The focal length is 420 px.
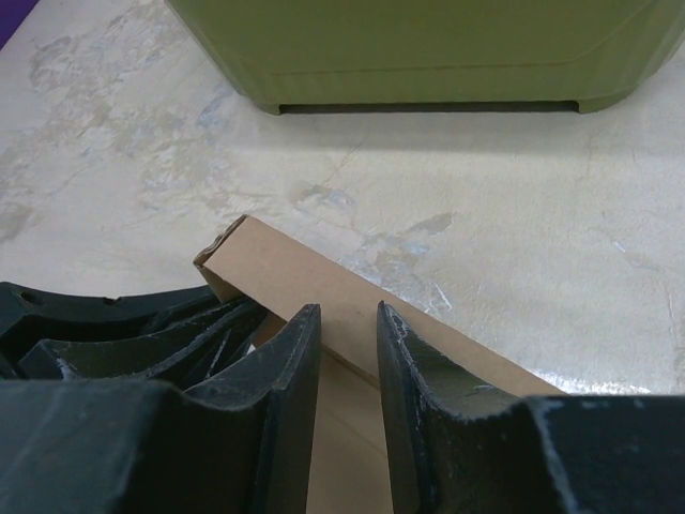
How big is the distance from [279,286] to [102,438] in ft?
0.436

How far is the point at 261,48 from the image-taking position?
28.0 centimetres

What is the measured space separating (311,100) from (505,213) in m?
0.170

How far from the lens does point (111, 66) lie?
0.449 meters

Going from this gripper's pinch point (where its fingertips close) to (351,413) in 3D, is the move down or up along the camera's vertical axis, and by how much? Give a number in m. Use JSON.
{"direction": "down", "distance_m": 0.076}

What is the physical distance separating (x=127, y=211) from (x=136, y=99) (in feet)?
0.430

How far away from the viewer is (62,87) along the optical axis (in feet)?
1.499

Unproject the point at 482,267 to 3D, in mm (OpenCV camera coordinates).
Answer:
(87, 2, 279)

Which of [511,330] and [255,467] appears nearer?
[255,467]

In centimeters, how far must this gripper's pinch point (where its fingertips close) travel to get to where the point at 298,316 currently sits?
2.4

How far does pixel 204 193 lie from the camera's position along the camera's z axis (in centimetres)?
35.6

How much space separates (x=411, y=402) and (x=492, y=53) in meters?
0.250

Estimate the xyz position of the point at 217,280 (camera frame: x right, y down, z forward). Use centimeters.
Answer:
(-5.9, 0.7, 18.5)

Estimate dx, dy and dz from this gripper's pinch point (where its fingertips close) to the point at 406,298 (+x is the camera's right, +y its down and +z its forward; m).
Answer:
(0.038, 0.005, 0.134)

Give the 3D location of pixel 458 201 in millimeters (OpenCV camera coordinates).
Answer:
(77, -44, 300)

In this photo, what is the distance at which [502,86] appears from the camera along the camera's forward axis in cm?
28.0

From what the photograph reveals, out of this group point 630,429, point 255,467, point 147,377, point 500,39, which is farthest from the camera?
point 500,39

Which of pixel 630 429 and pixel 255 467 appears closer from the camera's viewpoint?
pixel 630 429

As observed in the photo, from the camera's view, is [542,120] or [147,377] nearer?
[147,377]

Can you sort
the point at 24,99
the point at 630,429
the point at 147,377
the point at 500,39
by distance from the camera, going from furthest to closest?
the point at 24,99, the point at 500,39, the point at 147,377, the point at 630,429

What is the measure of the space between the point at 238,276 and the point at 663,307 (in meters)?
0.243

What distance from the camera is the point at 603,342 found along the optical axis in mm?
247

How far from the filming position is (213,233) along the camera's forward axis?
0.339 metres

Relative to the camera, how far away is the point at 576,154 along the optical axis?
0.956ft

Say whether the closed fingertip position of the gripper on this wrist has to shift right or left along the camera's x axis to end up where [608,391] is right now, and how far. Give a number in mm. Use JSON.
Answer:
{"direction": "right", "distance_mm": 22}

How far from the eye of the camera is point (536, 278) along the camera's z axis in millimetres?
268
